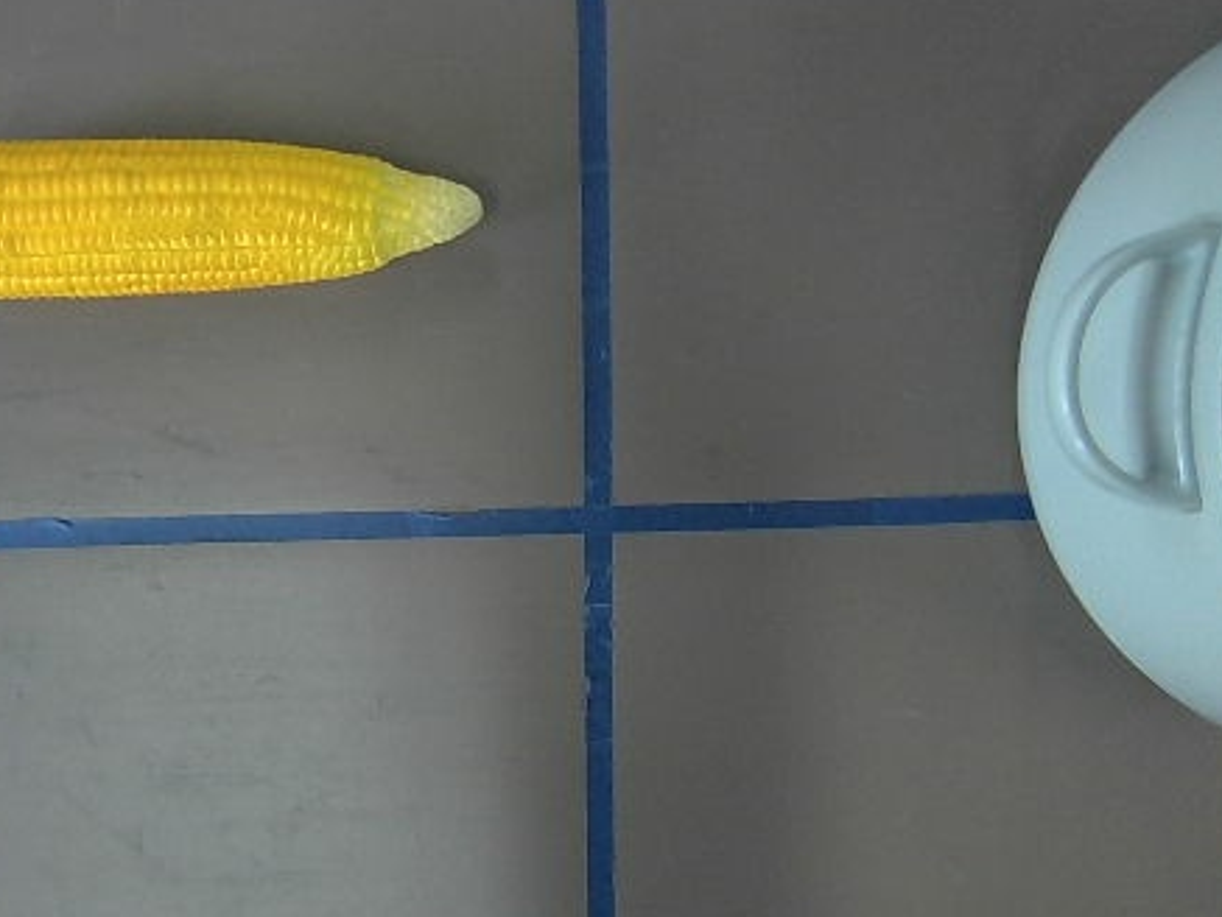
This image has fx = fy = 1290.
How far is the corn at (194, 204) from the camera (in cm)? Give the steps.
Real span ~ 4.7 cm
Edge pixels: (194, 141), (194, 292)
Apparent span = 292 - 141 = 151 px
Depth = focal length * real span / apparent span = 1290 * 4.7 / 151 = 40.2 cm
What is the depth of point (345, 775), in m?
0.471
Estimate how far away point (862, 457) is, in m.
0.456
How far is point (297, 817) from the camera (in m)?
0.473
